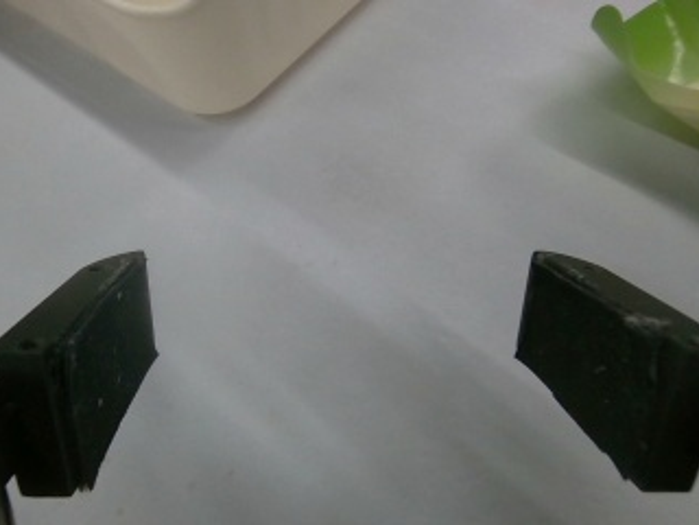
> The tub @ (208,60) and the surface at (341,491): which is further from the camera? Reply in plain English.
For the tub @ (208,60) versus the surface at (341,491), the deeper object is the tub @ (208,60).
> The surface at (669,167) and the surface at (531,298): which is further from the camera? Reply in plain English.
For the surface at (669,167) versus the surface at (531,298), the deeper object is the surface at (669,167).
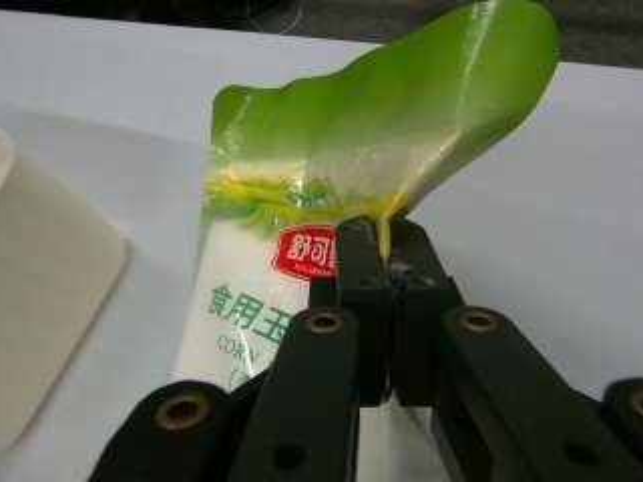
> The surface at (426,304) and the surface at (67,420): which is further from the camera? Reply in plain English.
For the surface at (426,304) versus the surface at (67,420), the deeper object is the surface at (67,420).
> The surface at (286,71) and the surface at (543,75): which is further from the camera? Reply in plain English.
For the surface at (286,71) versus the surface at (543,75), the deeper object is the surface at (286,71).
